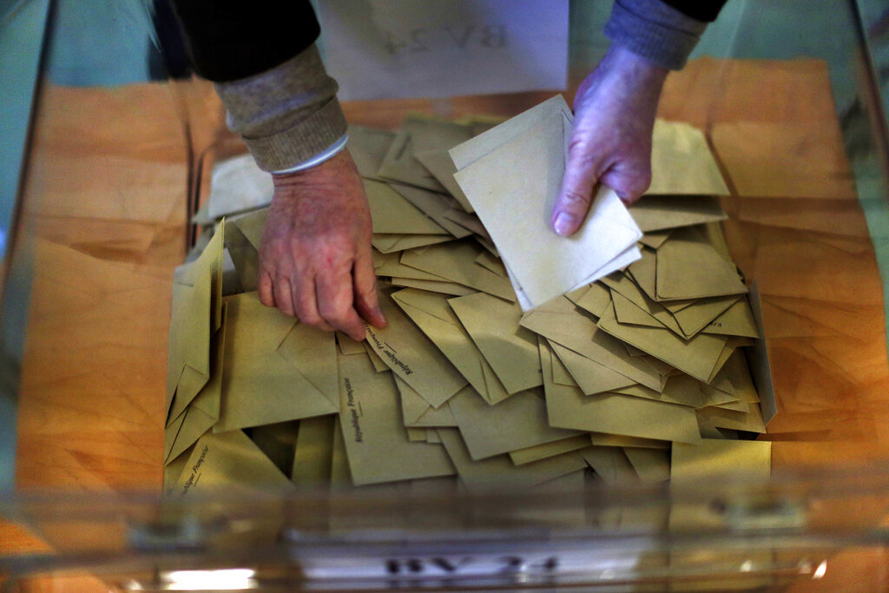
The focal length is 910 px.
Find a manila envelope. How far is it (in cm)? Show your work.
Position in the image: (529, 214)
Endpoints: (491, 151), (595, 280)
Span in the image = √((595 - 491)² + (280 - 151)²) = 166 px
Physical span ≈ 12.5 cm
Depth = focal length × physical span / span in the image = 910 × 12.5 / 166 = 68.5 cm
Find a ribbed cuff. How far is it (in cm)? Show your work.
Position in the image: (286, 111)
Endpoints: (228, 125), (336, 99)
Span in the image = √((336 - 228)² + (125 - 99)²) = 111 px
Physical span ≈ 8.5 cm
Depth = focal length × physical span / span in the image = 910 × 8.5 / 111 = 69.7 cm
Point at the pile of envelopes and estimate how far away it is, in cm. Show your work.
Position in the image: (476, 328)
Endpoints: (169, 381), (742, 284)
Span in the image = √((742 - 169)² + (381 - 284)²) = 581 px
Physical span ≈ 49.4 cm
Depth = focal length × physical span / span in the image = 910 × 49.4 / 581 = 77.4 cm
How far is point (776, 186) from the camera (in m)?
0.898
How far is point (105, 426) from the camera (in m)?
0.764
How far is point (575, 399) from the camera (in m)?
0.756
